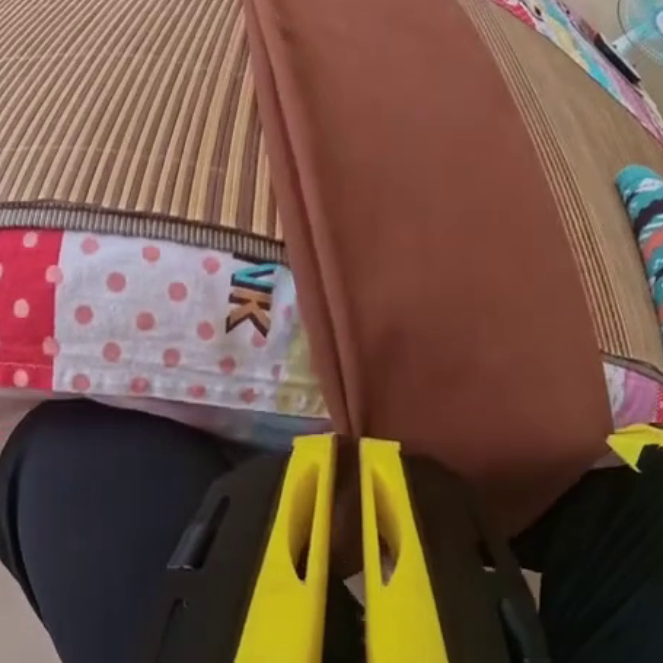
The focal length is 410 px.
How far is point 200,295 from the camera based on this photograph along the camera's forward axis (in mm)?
217

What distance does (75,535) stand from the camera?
17.3cm

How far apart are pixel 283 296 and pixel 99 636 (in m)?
0.209

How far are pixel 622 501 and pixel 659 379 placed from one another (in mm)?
182

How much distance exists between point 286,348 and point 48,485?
0.514ft

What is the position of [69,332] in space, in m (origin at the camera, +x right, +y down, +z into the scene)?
(-0.134, -0.007, 0.190)

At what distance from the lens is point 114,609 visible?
0.513 feet

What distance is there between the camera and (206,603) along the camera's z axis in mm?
63

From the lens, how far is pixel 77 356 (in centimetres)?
19.3

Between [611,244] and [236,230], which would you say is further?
[611,244]

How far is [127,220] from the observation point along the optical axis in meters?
0.205

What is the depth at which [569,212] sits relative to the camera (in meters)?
0.474

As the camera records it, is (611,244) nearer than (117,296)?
No

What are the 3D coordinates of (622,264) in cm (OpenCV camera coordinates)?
(40.1, -11.9, 49.8)

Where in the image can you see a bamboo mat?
(13, 69)

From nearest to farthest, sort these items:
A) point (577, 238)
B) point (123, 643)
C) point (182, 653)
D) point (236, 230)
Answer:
point (182, 653) → point (123, 643) → point (236, 230) → point (577, 238)

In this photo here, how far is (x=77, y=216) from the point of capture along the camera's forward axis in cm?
19.4

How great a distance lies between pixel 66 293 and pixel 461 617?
21.7 centimetres
